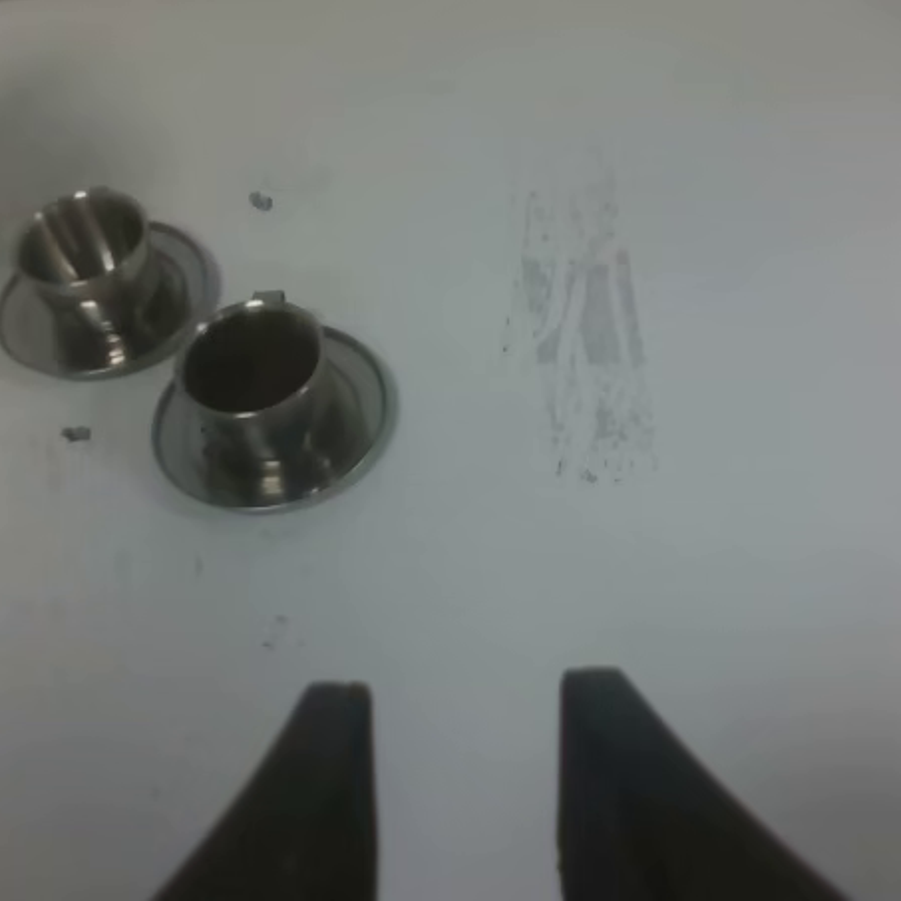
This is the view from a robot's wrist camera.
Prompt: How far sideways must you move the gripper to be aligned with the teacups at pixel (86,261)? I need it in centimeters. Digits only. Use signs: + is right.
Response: -14.0

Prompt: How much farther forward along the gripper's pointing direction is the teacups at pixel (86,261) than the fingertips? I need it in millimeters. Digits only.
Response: 411

